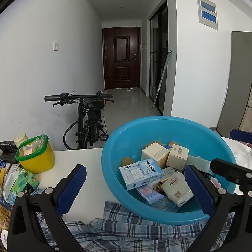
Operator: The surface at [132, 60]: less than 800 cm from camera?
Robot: yes
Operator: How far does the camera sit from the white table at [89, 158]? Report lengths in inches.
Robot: 14.9 in
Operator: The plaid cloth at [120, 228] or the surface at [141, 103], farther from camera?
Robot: the surface at [141, 103]
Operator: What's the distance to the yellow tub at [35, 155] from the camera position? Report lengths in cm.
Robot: 27.5 cm
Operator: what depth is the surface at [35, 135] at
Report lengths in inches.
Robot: 26.3 in
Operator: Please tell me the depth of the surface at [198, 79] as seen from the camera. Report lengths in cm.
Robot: 124.7 cm
